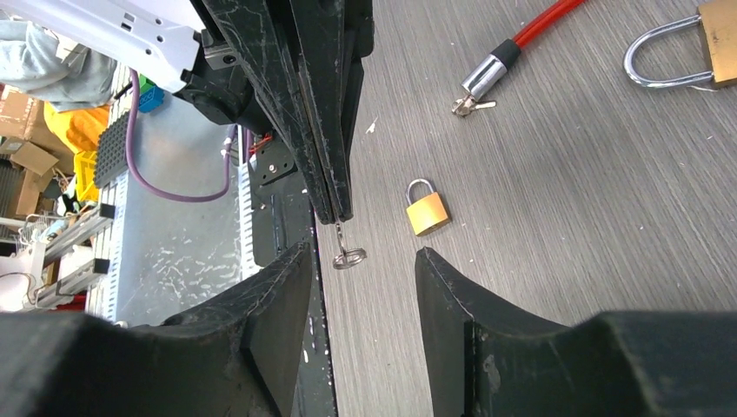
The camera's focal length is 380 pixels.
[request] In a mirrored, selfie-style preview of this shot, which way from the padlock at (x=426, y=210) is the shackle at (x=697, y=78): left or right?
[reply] left
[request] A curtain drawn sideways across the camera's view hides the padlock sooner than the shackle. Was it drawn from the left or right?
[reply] left
